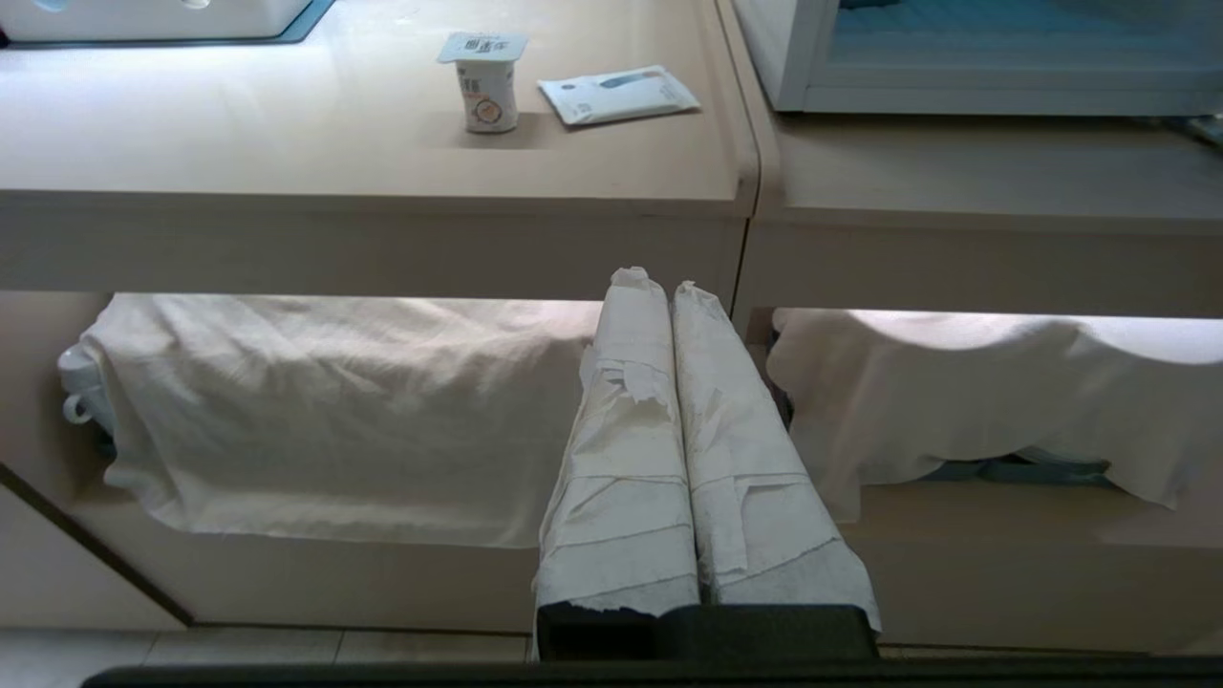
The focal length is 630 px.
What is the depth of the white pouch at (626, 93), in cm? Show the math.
Real span: about 12.1 cm
Edge pixels: (552, 104), (684, 86)
Span in the image = sqrt((684 - 552)^2 + (104 - 86)^2) = 133 px
Distance from the camera = focal length * real span / span in the image = 630 * 12.1 / 133 = 57.3 cm
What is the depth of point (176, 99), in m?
0.56
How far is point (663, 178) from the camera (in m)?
0.46
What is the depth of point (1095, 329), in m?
0.70
